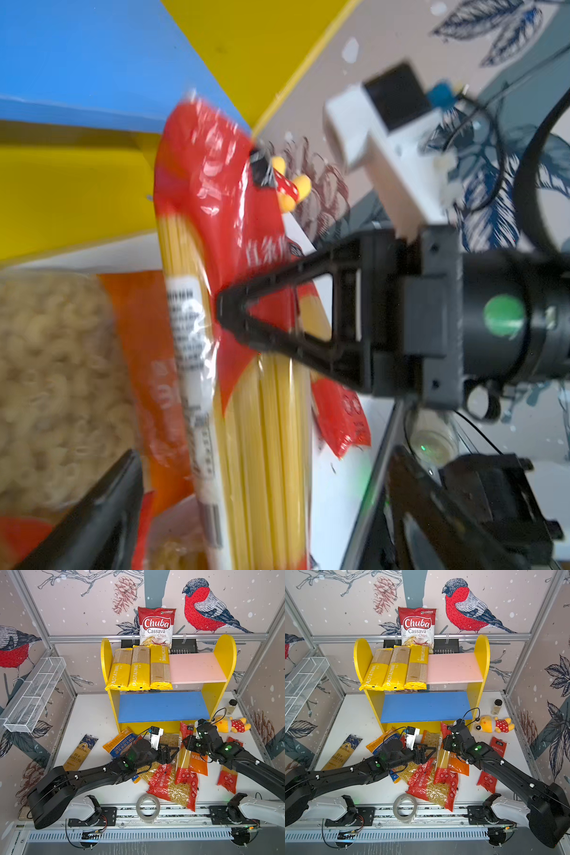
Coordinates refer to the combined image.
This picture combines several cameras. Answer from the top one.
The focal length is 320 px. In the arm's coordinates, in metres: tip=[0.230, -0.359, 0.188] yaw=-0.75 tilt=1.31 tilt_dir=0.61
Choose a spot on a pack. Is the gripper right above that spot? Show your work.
Pack: at (253, 394)
Spot straight below the gripper: (96, 532)
Gap right in the picture ~ 0.032 m
Gap up in the picture ~ 0.046 m
Picture right, in the arm's axes = (cos(yaw), sin(yaw)) = (cos(-0.75), sin(-0.75)) = (0.732, -0.682)
Picture up, in the arm's axes = (-sin(yaw), cos(yaw)) = (0.682, 0.732)
Move = gap right * picture right + gap up * picture up = 0.032 * (0.732, -0.682) + 0.046 * (0.682, 0.732) = (0.055, 0.012) m
Target = tip + move = (0.230, -0.359) + (0.055, 0.012) = (0.285, -0.347) m
Distance to move = sqrt(0.055**2 + 0.012**2) = 0.056 m
Lined up (within 0.02 m)? 0.056 >= 0.02, so no
